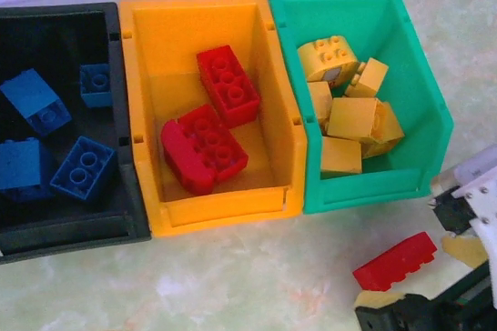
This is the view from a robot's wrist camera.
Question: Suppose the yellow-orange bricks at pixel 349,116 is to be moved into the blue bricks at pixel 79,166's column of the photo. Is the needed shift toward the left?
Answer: yes

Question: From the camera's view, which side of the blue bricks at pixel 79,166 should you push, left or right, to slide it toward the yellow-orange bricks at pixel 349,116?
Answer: left

